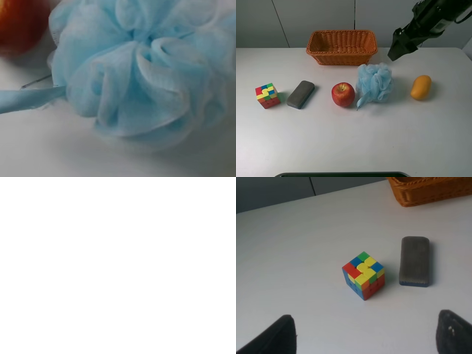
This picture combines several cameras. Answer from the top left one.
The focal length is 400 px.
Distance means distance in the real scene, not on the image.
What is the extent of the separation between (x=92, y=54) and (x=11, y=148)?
14.5 centimetres

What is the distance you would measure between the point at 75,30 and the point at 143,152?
5.12 inches

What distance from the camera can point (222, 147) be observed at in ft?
1.087

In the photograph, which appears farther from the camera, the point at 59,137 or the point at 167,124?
the point at 59,137

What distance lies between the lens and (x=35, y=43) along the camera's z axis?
324mm

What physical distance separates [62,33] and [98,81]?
48 mm

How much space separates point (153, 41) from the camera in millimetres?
240

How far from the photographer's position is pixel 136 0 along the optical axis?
246mm

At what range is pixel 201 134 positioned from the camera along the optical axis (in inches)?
13.12

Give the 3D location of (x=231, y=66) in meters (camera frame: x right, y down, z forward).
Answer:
(0.071, -0.014, 0.250)

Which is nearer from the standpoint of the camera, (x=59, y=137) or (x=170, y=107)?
(x=170, y=107)

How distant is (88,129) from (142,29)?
0.128 metres

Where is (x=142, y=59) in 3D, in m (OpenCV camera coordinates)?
(0.014, -0.017, 0.231)

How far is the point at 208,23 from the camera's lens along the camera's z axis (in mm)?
242

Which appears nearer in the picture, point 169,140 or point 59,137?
point 169,140

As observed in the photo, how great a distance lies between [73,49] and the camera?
0.257 m

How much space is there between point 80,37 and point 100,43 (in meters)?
0.015

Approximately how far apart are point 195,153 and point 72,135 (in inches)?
4.09

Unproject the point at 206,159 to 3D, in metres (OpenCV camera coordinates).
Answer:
(0.073, 0.058, 0.332)

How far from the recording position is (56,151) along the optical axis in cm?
34.4

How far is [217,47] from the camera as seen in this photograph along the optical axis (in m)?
0.240
